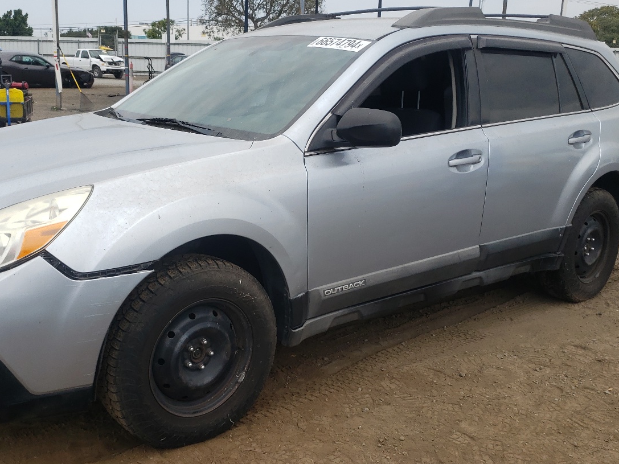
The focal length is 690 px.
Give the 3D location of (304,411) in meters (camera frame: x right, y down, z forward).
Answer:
(-0.02, 0.82, 3.12)

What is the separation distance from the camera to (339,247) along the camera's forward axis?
307 cm

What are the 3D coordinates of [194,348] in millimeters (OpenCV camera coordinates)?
(-449, 456, 2651)

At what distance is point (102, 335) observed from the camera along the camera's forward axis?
236 cm

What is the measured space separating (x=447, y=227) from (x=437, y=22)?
1.07 metres

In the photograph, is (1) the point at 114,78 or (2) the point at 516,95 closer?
(2) the point at 516,95

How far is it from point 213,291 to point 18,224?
0.75 m

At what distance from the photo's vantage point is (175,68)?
13.5 ft

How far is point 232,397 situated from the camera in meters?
2.82

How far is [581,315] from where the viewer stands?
14.8 feet

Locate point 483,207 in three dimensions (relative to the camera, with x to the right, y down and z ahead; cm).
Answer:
(92, -13, 370)

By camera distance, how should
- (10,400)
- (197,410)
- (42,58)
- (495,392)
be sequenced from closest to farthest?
(10,400), (197,410), (495,392), (42,58)

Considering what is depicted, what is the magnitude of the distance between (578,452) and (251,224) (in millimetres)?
1665

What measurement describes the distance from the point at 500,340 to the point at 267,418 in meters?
1.66

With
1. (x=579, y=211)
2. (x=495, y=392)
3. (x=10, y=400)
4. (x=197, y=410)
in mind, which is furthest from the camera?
(x=579, y=211)

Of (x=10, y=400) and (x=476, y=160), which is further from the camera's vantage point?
(x=476, y=160)

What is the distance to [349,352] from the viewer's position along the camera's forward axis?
3.80m

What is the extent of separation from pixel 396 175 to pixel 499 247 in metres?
0.99

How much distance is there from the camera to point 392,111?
12.4 ft

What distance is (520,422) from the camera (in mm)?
3135

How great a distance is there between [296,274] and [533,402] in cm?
135

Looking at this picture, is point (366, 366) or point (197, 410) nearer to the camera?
point (197, 410)

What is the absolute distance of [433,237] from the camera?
3.49m
